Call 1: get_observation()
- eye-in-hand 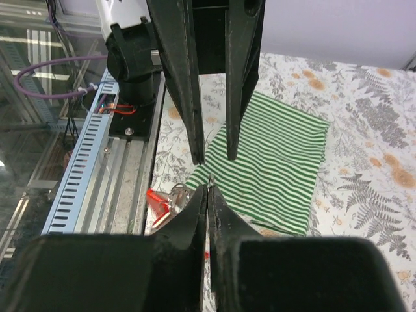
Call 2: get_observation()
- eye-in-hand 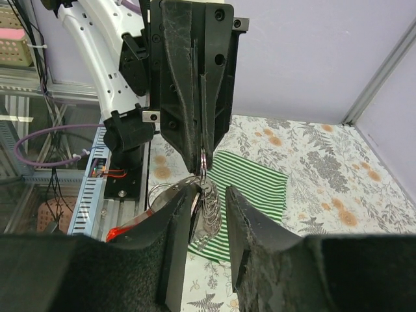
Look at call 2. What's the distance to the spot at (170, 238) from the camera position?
7.4 centimeters.
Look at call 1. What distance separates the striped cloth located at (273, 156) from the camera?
45.4 centimeters.
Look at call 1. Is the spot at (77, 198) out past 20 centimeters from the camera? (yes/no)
Yes.
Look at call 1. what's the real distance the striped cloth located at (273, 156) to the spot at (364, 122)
26.4 centimeters.
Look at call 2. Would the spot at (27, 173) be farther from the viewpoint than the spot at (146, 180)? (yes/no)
Yes.
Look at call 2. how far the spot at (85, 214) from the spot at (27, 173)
67.6 centimeters.
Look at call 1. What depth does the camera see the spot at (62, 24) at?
63.3 centimeters.
